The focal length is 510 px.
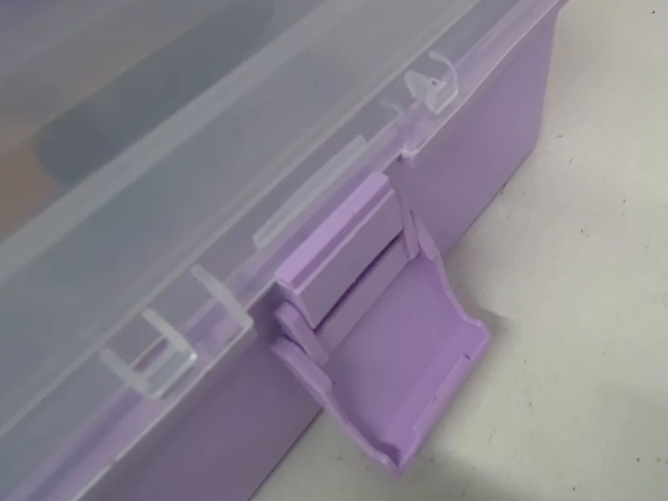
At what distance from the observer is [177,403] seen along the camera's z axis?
0.307 feet

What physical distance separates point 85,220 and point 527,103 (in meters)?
0.153

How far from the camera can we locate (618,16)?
28.0 cm

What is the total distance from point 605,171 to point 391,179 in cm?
14.0

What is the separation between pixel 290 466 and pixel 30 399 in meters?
0.088

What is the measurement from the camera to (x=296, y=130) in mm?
126

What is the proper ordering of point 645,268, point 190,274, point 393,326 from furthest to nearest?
1. point 645,268
2. point 393,326
3. point 190,274

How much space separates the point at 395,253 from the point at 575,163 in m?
0.130

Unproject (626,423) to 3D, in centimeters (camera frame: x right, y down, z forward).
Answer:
(9.1, 5.0, 14.7)

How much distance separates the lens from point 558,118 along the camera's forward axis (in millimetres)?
229

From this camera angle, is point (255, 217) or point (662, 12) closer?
point (255, 217)

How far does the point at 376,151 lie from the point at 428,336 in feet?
0.192

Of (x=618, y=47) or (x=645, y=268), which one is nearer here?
(x=645, y=268)

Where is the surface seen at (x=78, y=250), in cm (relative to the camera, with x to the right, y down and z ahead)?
(-4.5, 0.0, 9.8)

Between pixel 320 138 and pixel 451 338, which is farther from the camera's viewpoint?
pixel 451 338

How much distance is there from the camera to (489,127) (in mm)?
165

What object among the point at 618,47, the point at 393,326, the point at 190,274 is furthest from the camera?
the point at 618,47

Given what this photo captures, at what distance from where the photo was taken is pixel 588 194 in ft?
0.655

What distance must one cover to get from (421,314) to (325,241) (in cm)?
5.1

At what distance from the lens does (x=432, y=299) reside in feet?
0.477

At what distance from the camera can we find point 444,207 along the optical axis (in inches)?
6.73

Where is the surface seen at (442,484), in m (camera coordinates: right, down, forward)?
(0.033, 0.064, 0.147)

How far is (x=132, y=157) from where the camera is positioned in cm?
9.8
